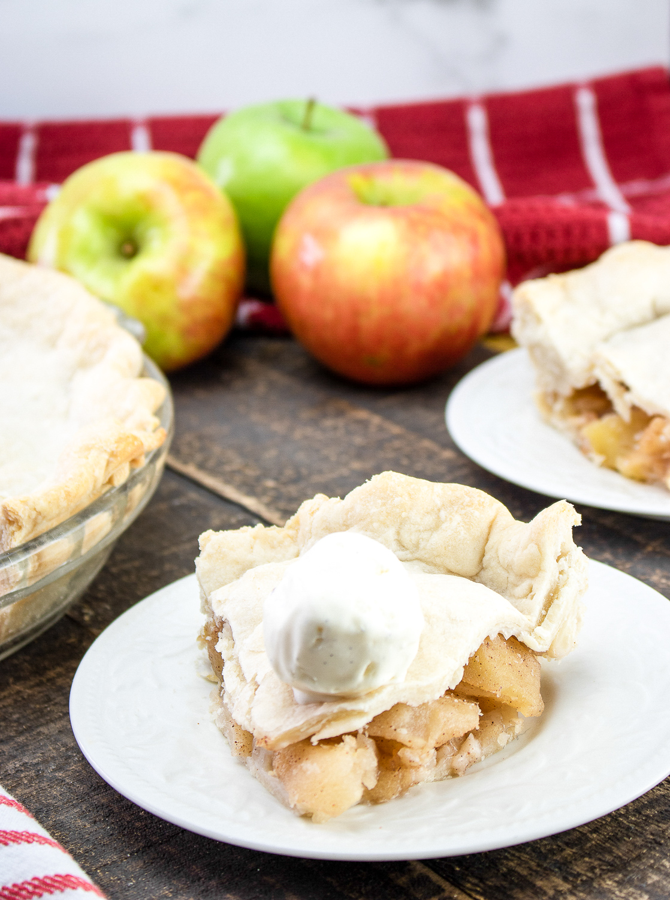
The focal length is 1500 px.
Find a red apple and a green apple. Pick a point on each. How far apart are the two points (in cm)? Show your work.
Red apple: pixel (388, 269), depth ≈ 49.7 cm
Green apple: pixel (150, 248), depth ≈ 52.5 cm
Offset across the image ≈ 8.3 cm
Depth offset = 52.5 − 49.7 = 2.8 cm
Straight-line distance = √(offset across the image² + depth offset²) = √(8.3² + 2.8²) = 8.8 cm
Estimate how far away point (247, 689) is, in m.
0.272
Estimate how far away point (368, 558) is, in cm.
26.5
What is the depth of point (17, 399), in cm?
41.0
